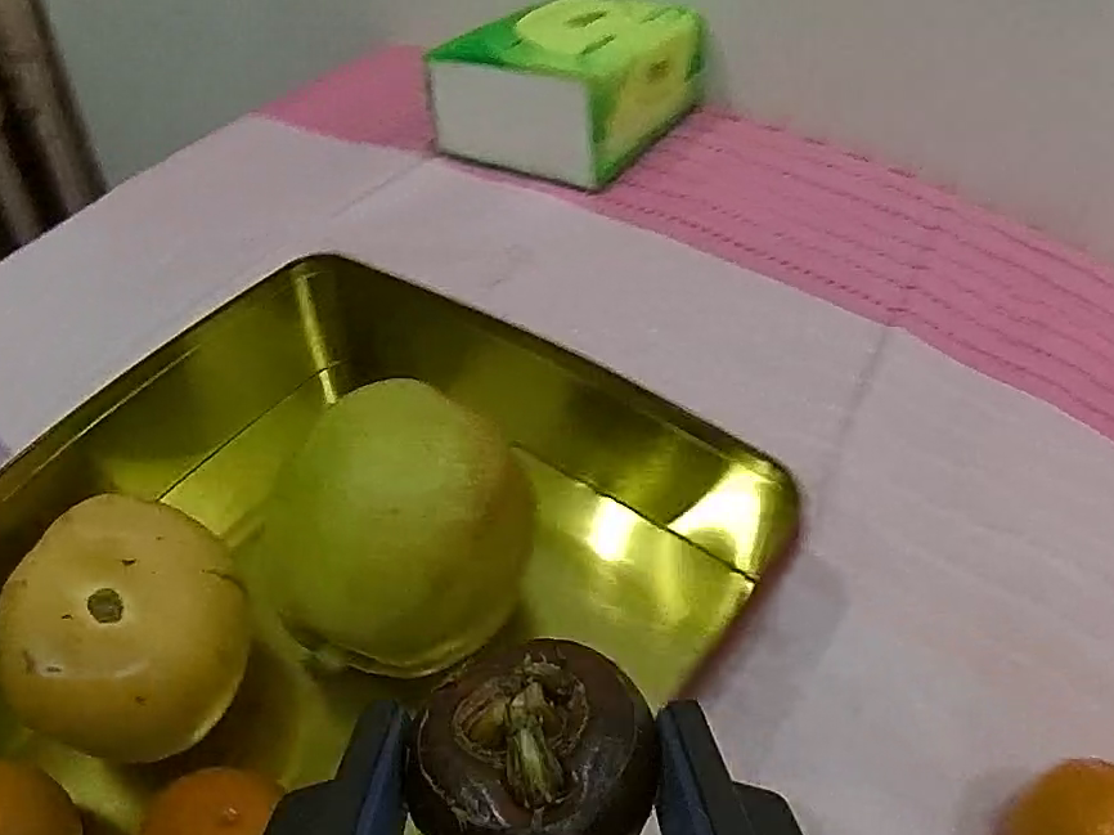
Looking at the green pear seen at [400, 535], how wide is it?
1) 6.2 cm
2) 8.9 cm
1)
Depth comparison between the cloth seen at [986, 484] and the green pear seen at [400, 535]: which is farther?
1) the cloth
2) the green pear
1)
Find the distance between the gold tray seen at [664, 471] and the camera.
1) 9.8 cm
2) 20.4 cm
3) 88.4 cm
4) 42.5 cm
2)
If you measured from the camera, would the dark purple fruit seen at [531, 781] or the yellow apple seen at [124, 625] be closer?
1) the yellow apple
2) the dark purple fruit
2)
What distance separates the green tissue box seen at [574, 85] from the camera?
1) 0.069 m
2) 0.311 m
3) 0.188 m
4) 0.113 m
2)
